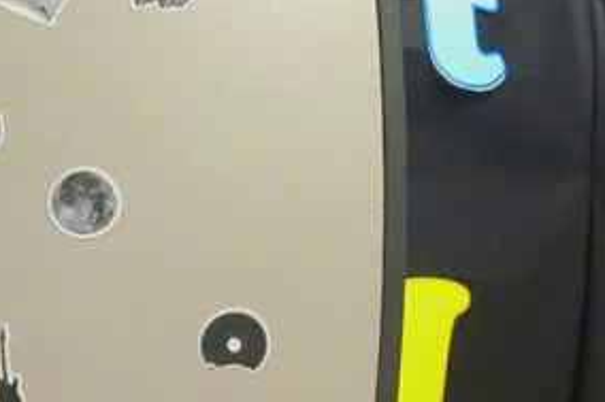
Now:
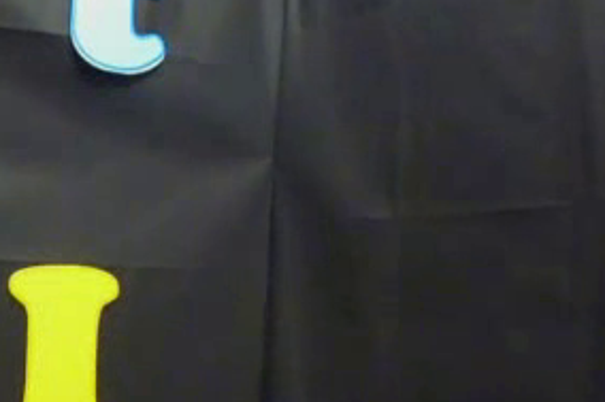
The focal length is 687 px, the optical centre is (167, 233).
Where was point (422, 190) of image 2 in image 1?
out of view
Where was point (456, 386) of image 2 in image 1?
out of view
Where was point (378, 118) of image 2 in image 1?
out of view
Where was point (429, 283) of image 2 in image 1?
out of view
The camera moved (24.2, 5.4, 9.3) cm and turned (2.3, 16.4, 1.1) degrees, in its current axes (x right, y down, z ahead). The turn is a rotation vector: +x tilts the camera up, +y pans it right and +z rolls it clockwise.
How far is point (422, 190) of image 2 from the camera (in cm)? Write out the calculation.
Match in image 1: out of view, so can't triangulate
Depth ≈ 83.0 cm
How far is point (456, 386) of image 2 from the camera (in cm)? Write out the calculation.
Match in image 1: out of view, so can't triangulate
Depth ≈ 75.7 cm
